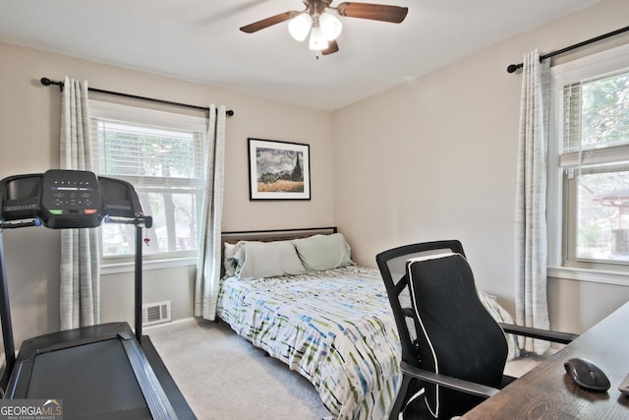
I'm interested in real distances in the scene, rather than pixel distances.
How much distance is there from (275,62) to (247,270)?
6.52 feet

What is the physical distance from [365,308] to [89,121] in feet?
9.06

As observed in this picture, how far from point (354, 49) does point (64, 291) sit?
3.08 metres

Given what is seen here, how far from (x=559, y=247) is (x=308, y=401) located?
212 centimetres

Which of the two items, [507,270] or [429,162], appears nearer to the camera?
[507,270]

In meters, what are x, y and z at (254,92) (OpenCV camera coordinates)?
(-0.69, -1.33, 3.82)

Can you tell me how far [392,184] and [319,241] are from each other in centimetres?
105

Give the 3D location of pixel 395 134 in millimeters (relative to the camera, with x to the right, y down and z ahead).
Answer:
(884, -825, 3662)

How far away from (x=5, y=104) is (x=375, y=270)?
364cm

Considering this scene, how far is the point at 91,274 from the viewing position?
111 inches

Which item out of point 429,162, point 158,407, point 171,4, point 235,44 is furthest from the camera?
point 429,162

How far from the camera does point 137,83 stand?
3176 millimetres

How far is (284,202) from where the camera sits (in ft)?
13.5

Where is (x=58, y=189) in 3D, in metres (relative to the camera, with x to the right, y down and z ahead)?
(-1.64, -0.13, 2.15)

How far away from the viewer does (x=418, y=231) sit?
136 inches

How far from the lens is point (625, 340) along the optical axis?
1.18m

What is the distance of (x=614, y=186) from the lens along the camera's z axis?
2291mm

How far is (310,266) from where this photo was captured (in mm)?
3682

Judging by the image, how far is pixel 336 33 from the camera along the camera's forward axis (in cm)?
202

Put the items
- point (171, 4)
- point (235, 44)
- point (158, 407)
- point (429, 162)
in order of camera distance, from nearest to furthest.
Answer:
point (158, 407) → point (171, 4) → point (235, 44) → point (429, 162)

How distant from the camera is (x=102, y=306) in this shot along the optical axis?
3018mm

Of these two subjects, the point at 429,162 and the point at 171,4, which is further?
the point at 429,162

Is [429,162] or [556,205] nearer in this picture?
[556,205]
